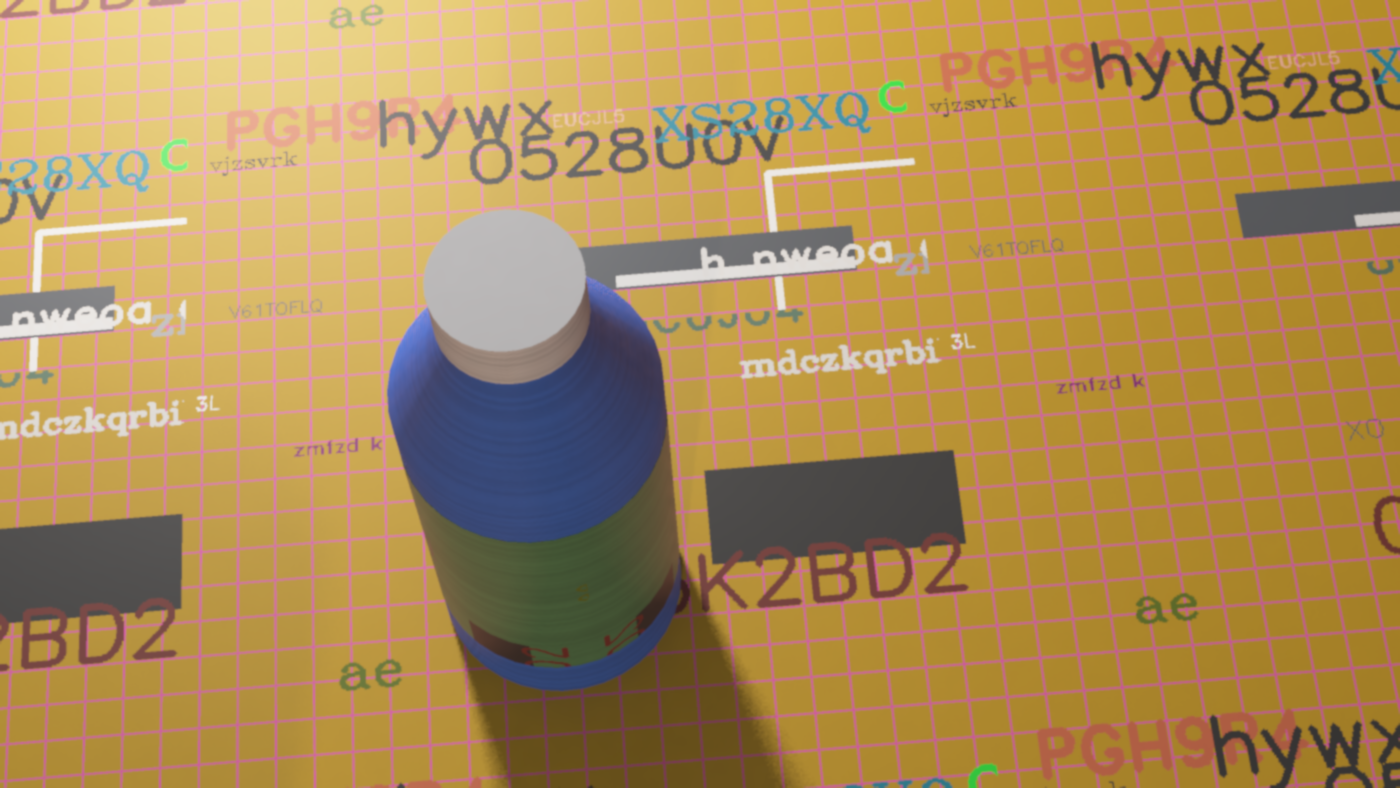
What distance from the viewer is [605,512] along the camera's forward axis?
0.514 m

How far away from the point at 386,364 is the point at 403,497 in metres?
0.036

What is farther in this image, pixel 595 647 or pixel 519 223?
pixel 595 647

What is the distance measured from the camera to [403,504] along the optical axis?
613 millimetres

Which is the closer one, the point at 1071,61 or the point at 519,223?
the point at 519,223

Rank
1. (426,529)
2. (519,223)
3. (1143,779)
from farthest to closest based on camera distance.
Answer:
(1143,779) > (426,529) > (519,223)

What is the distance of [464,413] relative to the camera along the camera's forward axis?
49.1cm

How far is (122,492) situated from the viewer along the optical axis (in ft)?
2.022

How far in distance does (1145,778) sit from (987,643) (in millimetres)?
47

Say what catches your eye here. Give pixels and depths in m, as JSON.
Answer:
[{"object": "bottle", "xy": [538, 455], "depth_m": 0.494}]

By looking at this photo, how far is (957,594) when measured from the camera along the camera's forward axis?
59.8cm

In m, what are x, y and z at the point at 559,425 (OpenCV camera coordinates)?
(-0.027, 0.006, 0.492)

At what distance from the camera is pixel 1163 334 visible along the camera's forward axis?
628mm

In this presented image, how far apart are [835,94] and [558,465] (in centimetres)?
19.8

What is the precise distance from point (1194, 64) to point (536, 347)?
0.850 ft

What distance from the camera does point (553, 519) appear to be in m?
0.506

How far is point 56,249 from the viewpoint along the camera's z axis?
0.647m

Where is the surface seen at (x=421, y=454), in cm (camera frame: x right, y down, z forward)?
(-5.4, 1.2, 50.4)
